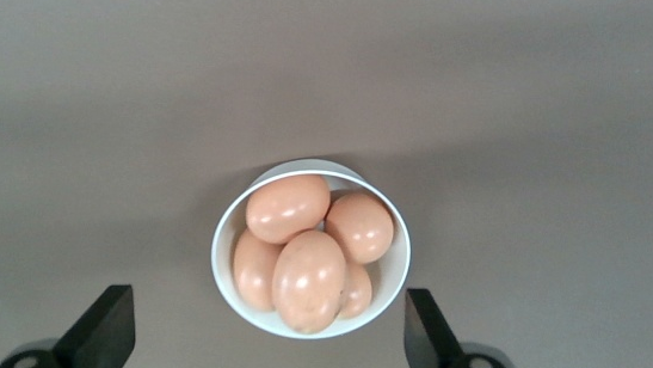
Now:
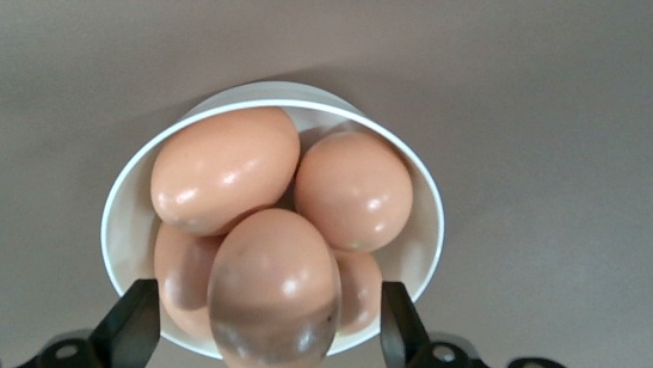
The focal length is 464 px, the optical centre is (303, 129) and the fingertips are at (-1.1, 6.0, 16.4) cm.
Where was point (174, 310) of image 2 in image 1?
[245, 289]
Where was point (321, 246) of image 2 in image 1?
[340, 254]
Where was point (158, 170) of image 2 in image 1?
[251, 204]
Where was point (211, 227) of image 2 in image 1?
[278, 238]
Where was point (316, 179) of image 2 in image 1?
[338, 217]
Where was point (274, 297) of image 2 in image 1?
[312, 279]
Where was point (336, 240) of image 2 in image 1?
[347, 253]
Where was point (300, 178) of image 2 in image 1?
[329, 216]
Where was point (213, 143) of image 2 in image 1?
[282, 192]
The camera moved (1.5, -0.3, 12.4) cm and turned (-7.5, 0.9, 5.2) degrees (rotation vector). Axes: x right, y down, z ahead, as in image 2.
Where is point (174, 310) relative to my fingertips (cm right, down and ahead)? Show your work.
Same point in image 1: (245, 289)
Lens distortion: small
With the camera's turn undone = (245, 289) rotated by (7.5, -0.9, -5.2) degrees = (251, 229)
Disparity in y = 229 - 310 = -81 px
Pixels from centre = 229 - 129 = 100 px
Depth = (focal length * move down - pixels from centre * move ahead) / disparity = (464 * (-0.3) - 100 * 12.4) / (-81) = (-139.2 - 1240) / (-81) = -1379.2 / (-81) = 17.0 cm
Right of the camera = (x - centre x) * depth / focal length = (174 - 303) * 17.0 / 464 = -4.7 cm
Down from the camera = (y - centre y) * depth / focal length = (310 - 129) * 17.0 / 464 = 6.6 cm
Offset = (right, down, depth) - fingertips = (-4.7, 6.6, 17.0) - (-1.1, 6.0, 16.4) = (-3.6, 0.6, 0.6) cm
Between the fingers? maybe
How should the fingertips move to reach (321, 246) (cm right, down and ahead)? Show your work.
Same point in image 1: (340, 254)
Lens distortion: small
With the camera's turn undone = (340, 254) rotated by (7.5, -0.9, -5.2) degrees = (340, 187)
Disparity in y = 187 - 246 = -59 px
Pixels from centre = 187 - 129 = 58 px
Depth = (focal length * move down - pixels from centre * move ahead) / disparity = (464 * (-0.3) - 58 * 12.4) / (-59) = (-139.2 - 719.2) / (-59) = -858.4 / (-59) = 14.5 cm
Right of the camera = (x - centre x) * depth / focal length = (321 - 303) * 14.5 / 464 = 0.6 cm
Down from the camera = (y - centre y) * depth / focal length = (246 - 129) * 14.5 / 464 = 3.7 cm
Offset = (right, down, depth) - fingertips = (0.6, 3.7, 14.5) - (-1.1, 6.0, 16.4) = (1.7, -2.3, -1.9) cm
Between the fingers? no
